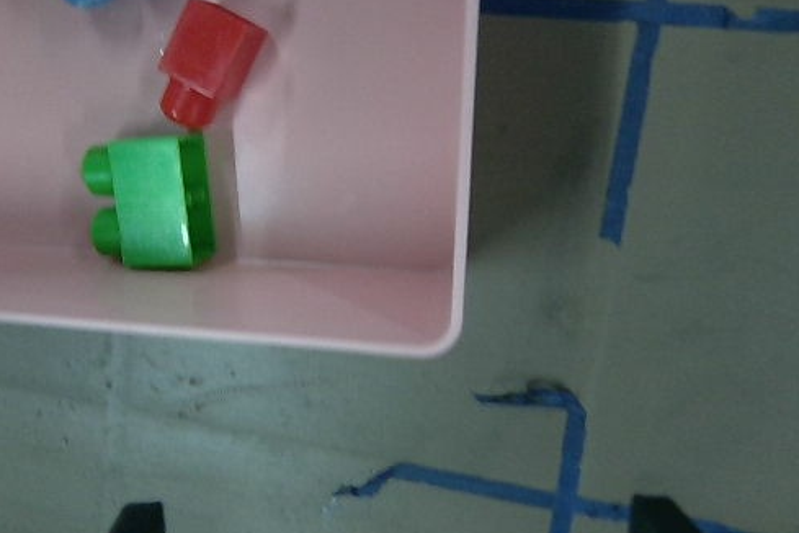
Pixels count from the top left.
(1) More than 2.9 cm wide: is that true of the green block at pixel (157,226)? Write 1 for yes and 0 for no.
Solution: 1
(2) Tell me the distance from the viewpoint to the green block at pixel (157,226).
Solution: About 0.368 m.
